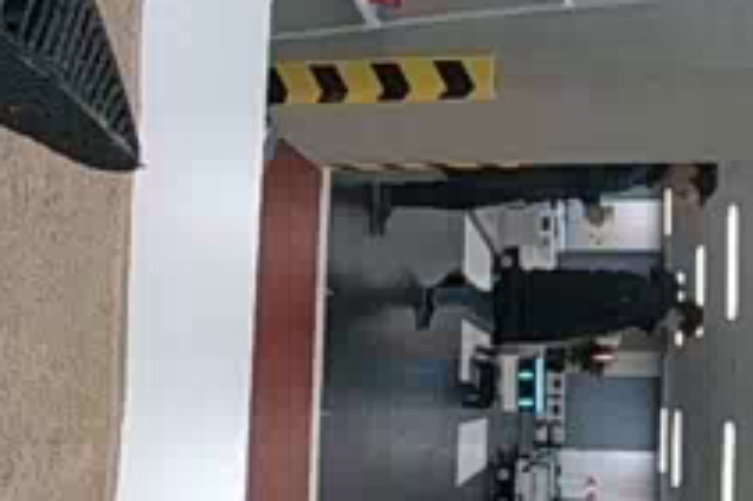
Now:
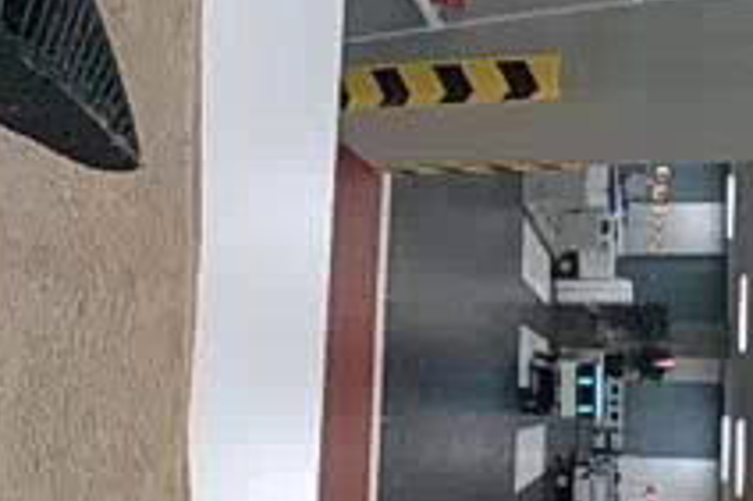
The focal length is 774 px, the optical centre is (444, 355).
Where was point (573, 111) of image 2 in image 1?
[510, 111]
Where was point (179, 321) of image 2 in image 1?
[110, 315]
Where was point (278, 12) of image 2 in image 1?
[206, 23]
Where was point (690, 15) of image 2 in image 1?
[620, 21]
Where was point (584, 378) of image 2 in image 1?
[525, 372]
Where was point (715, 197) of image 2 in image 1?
[653, 195]
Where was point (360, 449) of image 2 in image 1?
[300, 443]
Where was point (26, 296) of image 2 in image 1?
out of view
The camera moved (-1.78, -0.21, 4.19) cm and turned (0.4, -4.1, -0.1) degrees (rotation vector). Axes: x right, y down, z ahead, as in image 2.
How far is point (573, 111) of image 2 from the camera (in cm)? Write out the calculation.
Match in image 1: (510, 111)
Lens distortion: small
With the camera's turn undone = (510, 111) rotated by (-0.4, 4.1, 0.1) degrees = (566, 115)
Shift in x = 566 - 573 = -7 px, too small to triangulate
Estimated depth ~ 231.4 cm
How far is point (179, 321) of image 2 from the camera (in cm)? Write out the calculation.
Match in image 1: (110, 315)
Lens distortion: small
With the camera's turn undone = (110, 315) rotated by (-0.4, 4.1, 0.1) degrees = (174, 321)
Shift in x = 174 - 179 = -5 px, too small to triangulate
Estimated depth ~ 39.7 cm
